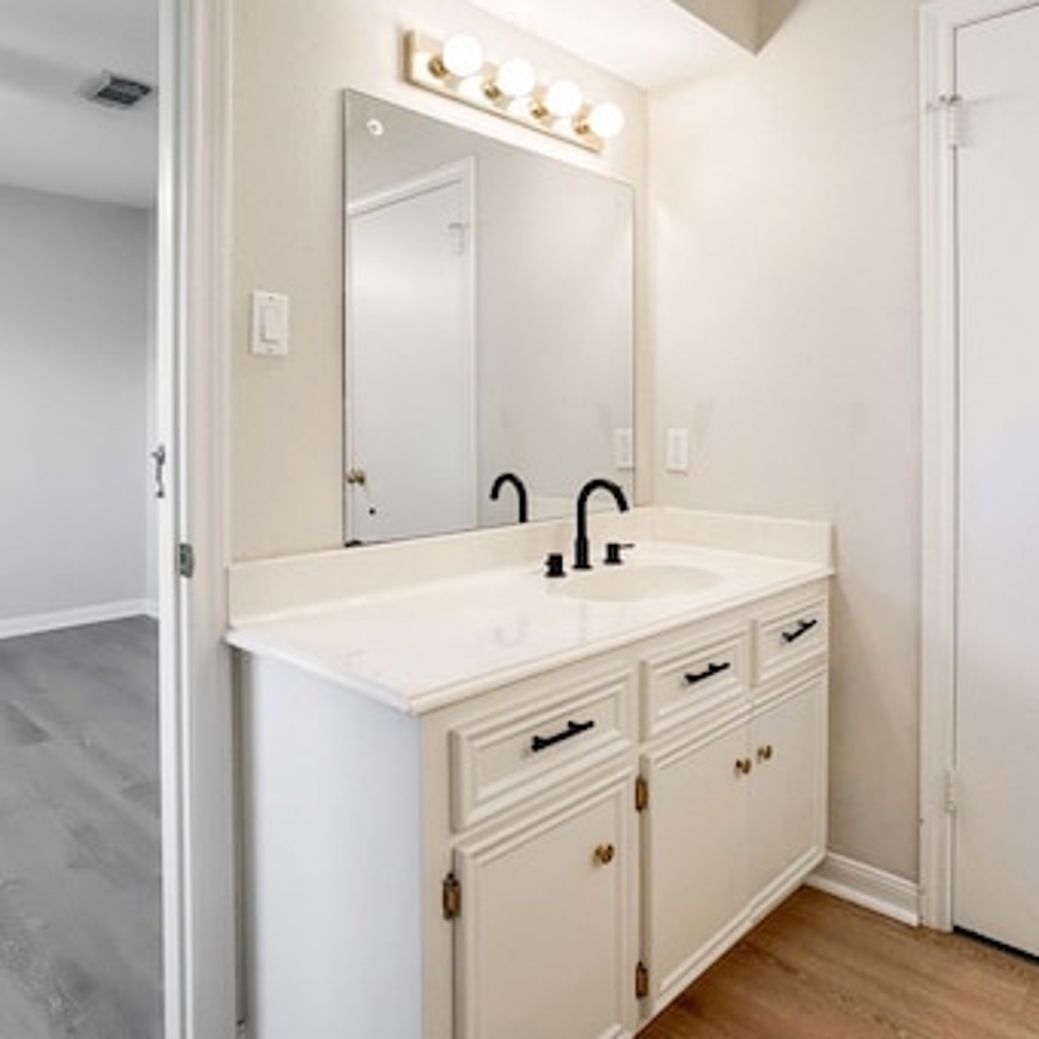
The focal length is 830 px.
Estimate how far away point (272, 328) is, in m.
1.532
